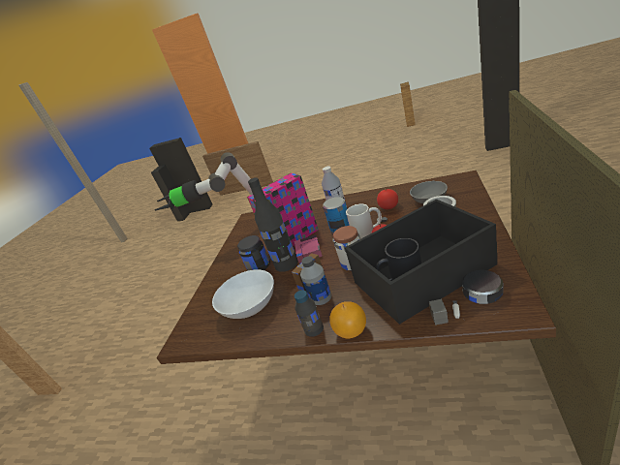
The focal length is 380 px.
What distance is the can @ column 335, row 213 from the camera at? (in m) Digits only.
1.21
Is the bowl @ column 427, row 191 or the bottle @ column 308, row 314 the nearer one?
bottle
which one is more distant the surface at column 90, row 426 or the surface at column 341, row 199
surface at column 90, row 426
